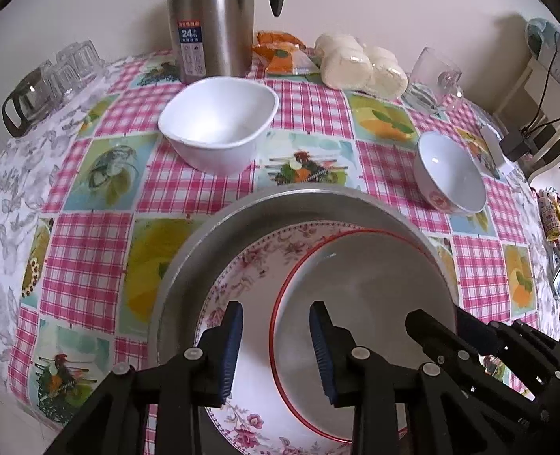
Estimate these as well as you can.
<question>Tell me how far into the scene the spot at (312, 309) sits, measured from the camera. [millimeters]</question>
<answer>I'd estimate 109 millimeters.</answer>
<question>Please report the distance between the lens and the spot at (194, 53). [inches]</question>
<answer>It's about 10.3 inches away.</answer>
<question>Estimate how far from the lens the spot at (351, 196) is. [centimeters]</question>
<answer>I'd say 18.2 centimeters.</answer>
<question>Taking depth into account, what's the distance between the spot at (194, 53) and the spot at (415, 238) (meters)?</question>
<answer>~0.354 meters</answer>
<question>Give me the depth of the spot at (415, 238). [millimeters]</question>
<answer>The camera is 179 millimeters from the spot at (415, 238).</answer>
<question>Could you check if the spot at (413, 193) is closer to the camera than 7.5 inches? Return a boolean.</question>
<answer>false</answer>
